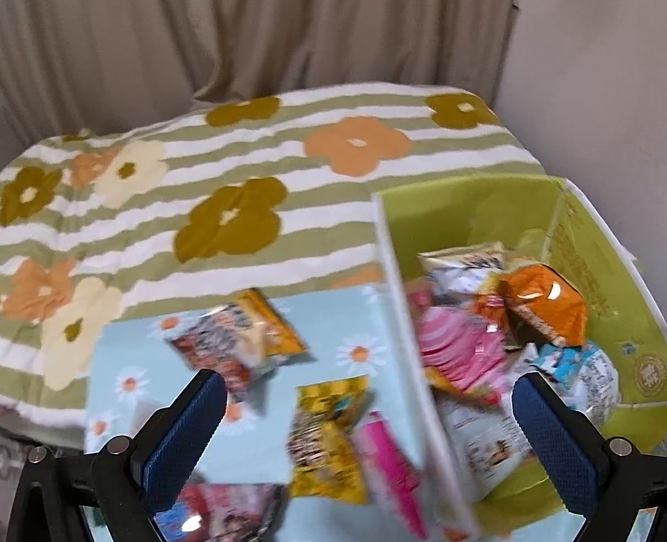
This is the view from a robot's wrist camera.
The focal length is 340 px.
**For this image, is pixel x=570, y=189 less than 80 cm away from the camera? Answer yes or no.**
Yes.

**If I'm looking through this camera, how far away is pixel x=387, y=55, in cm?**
115

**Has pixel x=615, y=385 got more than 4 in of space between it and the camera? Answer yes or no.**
Yes.

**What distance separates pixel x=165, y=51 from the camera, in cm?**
99

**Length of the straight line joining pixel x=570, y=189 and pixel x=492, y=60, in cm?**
108

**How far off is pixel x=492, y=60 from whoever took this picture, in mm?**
1049

